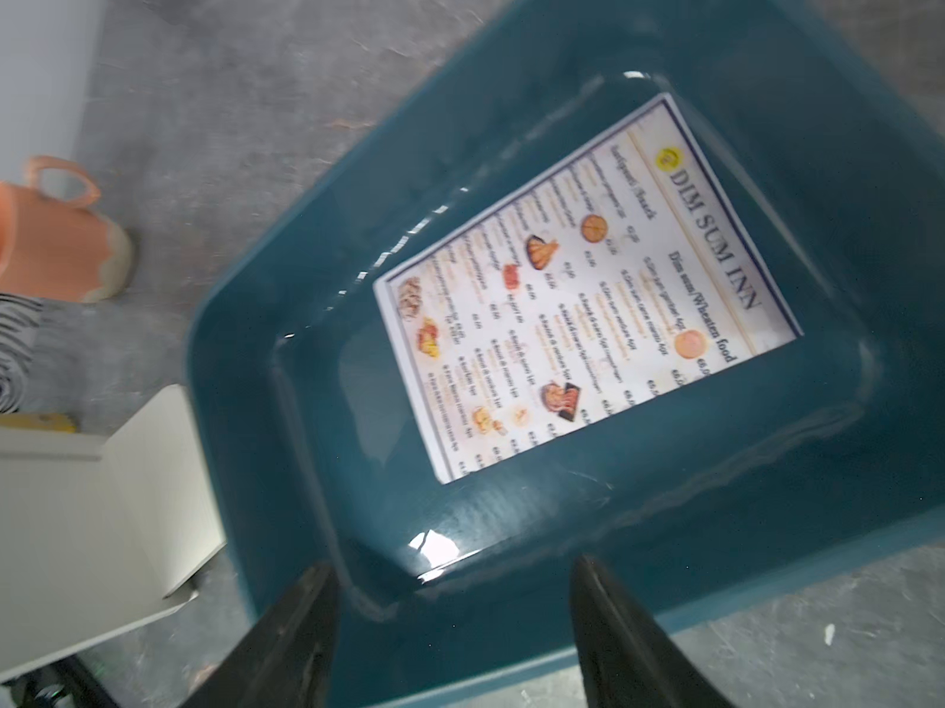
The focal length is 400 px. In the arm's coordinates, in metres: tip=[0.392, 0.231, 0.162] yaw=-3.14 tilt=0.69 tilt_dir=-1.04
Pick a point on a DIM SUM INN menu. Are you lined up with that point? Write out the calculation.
DIM SUM INN menu: at (600, 293)
Spot straight below the gripper: (552, 477)
Offset right in the picture ≈ 0.030 m
Offset up in the picture ≈ 0.097 m
Picture right, in the arm's axes = (cos(yaw), sin(yaw)) = (cos(-3.14), sin(-3.14)) = (-1.000, -0.002)
Picture up, in the arm's axes = (-sin(yaw), cos(yaw)) = (0.002, -1.000)
Move = offset right × picture right + offset up × picture up = 0.030 × (-1.000, -0.002) + 0.097 × (0.002, -1.000) = (-0.030, -0.097) m
Target = tip + move = (0.392, 0.231) + (-0.030, -0.097) = (0.362, 0.134) m
Length of the move = √((-0.030)² + (-0.097)²) = 0.102 m
Lined up (within 0.02 m)? 0.102 ≥ 0.02, so no
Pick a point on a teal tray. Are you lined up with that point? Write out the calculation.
Teal tray: at (812, 461)
Spot straight below the gripper: (552, 477)
Offset right in the picture ≈ 0.119 m
Offset up in the picture ≈ 0.016 m
Picture right, in the arm's axes = (cos(yaw), sin(yaw)) = (cos(-3.14), sin(-3.14)) = (-1.000, -0.002)
Picture up, in the arm's axes = (-sin(yaw), cos(yaw)) = (0.002, -1.000)
Move = offset right × picture right + offset up × picture up = 0.119 × (-1.000, -0.002) + 0.016 × (0.002, -1.000) = (-0.119, -0.016) m
Target = tip + move = (0.392, 0.231) + (-0.119, -0.016) = (0.273, 0.215) m
Length of the move = √((-0.119)² + (-0.016)²) = 0.120 m
Lined up (within 0.02 m)? 0.120 ≥ 0.02, so no
